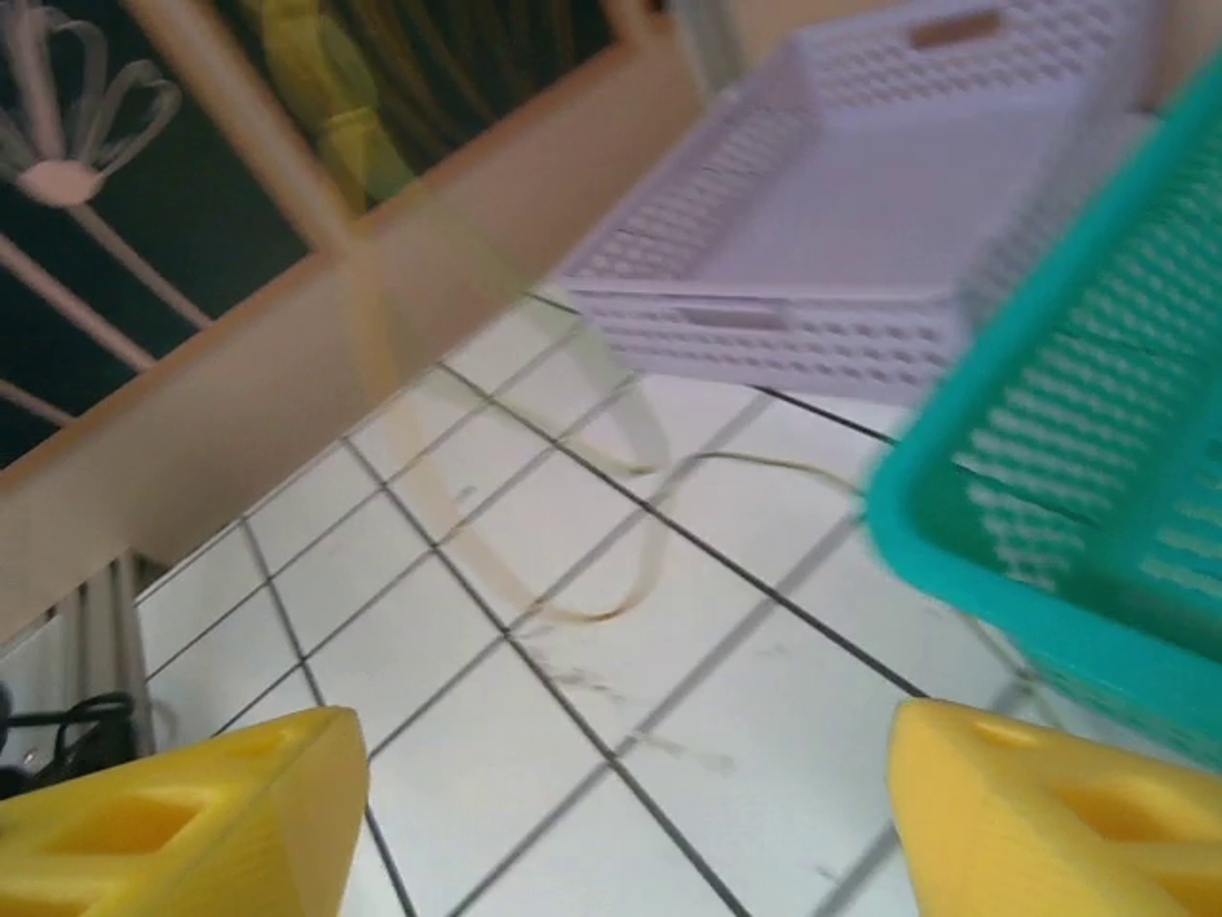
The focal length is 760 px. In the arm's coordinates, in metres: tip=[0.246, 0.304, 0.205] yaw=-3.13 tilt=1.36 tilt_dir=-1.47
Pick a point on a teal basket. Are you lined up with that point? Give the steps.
Teal basket: pixel (1051, 495)
Spot straight below the gripper: below the image
Offset right in the image ≈ 0.102 m
Offset up in the image ≈ 0.143 m
Image right, in the arm's axes = (cos(yaw), sin(yaw)) = (cos(-3.13), sin(-3.13)) = (-1.000, -0.012)
Image up, in the arm's axes = (-sin(yaw), cos(yaw)) = (0.012, -1.000)
Move = offset right · image right + offset up · image up = 0.102 · (-1.000, -0.012) + 0.143 · (0.012, -1.000) = (-0.100, -0.144) m
Target = tip + move = (0.246, 0.304) + (-0.100, -0.144) = (0.146, 0.160) m
Distance to move = √((-0.100)² + (-0.144)²) = 0.175 m
Lined up (within 0.02 m)? 0.175 ≥ 0.02, so no
